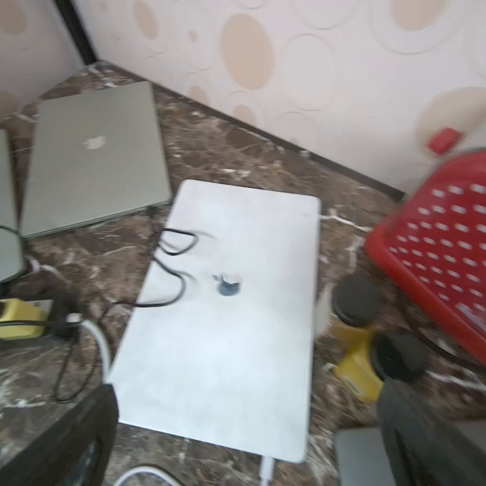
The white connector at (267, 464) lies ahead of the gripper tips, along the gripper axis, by 8 centimeters.
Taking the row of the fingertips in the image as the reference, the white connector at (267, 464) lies below it.
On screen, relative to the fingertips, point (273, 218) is higher.
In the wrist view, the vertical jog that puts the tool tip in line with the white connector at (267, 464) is 21 centimeters down.
